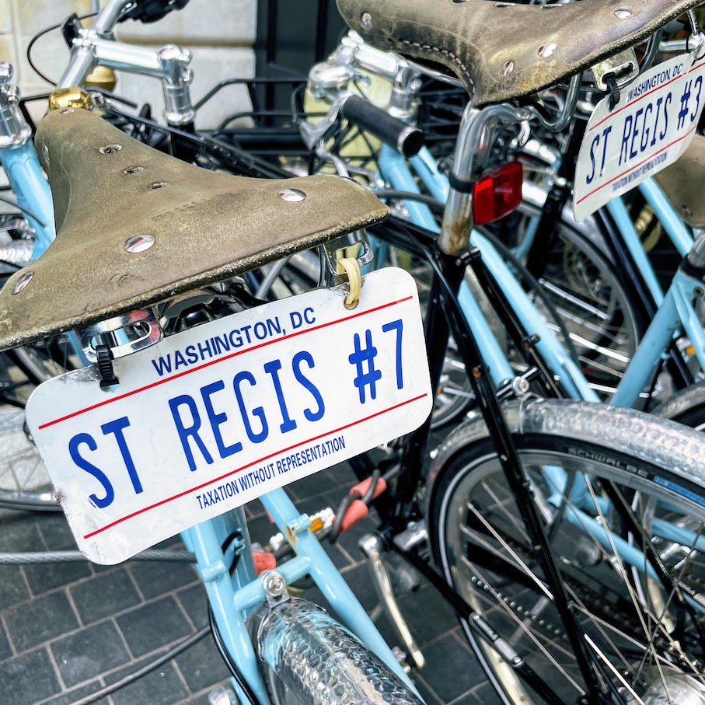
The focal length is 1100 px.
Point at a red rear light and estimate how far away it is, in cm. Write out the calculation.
Position in the image: (497, 193)
Edges: (475, 223), (521, 162)
Apparent size = √((521 - 475)² + (223 - 162)²) = 76 px
Actual size ≈ 5.7 cm
Distance = focal length × actual size / apparent size = 1100 × 5.7 / 76 = 82.5 cm
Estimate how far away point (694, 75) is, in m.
0.828
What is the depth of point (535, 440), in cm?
82.8
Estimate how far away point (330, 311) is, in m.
0.655
